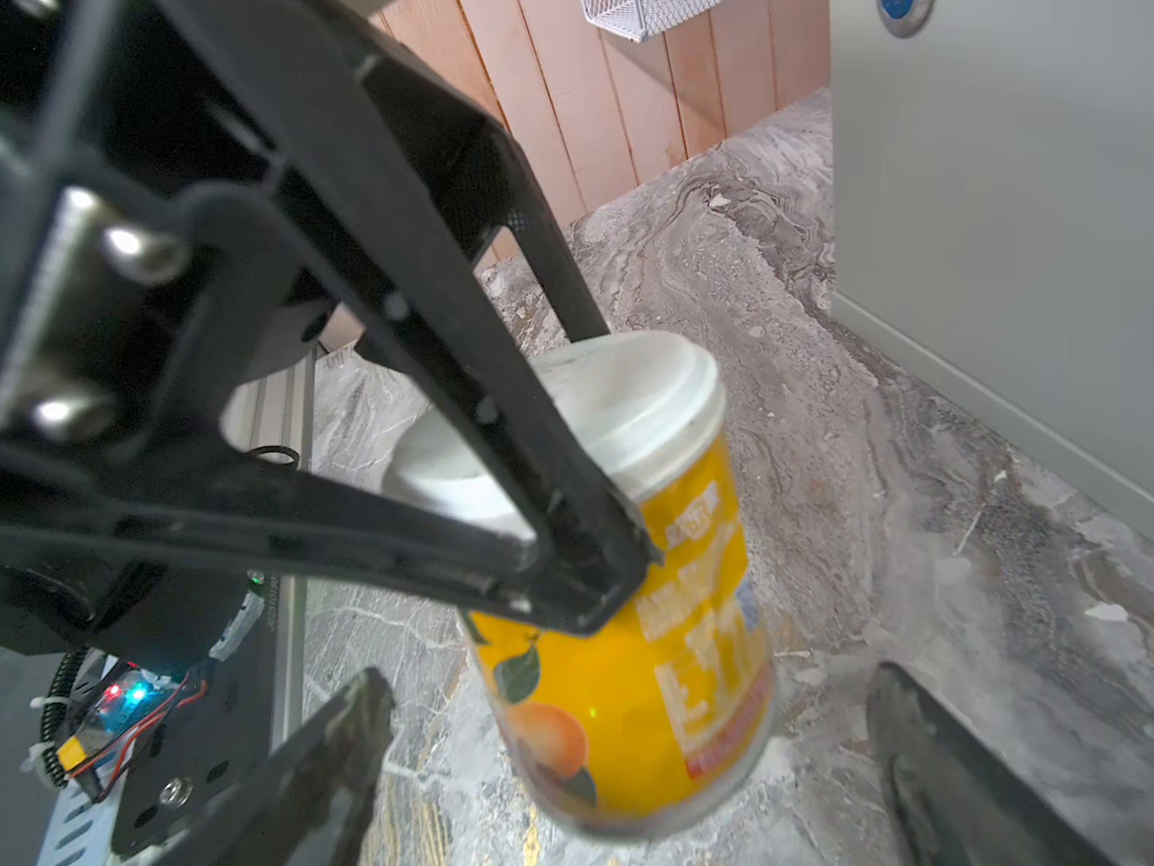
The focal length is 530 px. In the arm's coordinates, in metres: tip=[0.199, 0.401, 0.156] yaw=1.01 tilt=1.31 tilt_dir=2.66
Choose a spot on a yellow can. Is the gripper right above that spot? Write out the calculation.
Yellow can: pixel (641, 649)
Going straight down, the gripper lands at: (617, 694)
Gap right in the picture ≈ 0.008 m
Gap up in the picture ≈ 0.001 m
Picture right, in the arm's axes = (cos(yaw), sin(yaw)) = (cos(1.01), sin(1.01)) = (0.532, 0.847)
Picture up, in the arm's axes = (-sin(yaw), cos(yaw)) = (-0.847, 0.532)
Move = gap right · picture right + gap up · picture up = 0.008 · (0.532, 0.847) + 0.001 · (-0.847, 0.532) = (0.003, 0.007) m
Goal = tip + move = (0.199, 0.401) + (0.003, 0.007) = (0.202, 0.408) m
Length of the move = √(0.003² + 0.007²) = 0.008 m
Lined up (within 0.02 m)? 0.008 < 0.02, so yes
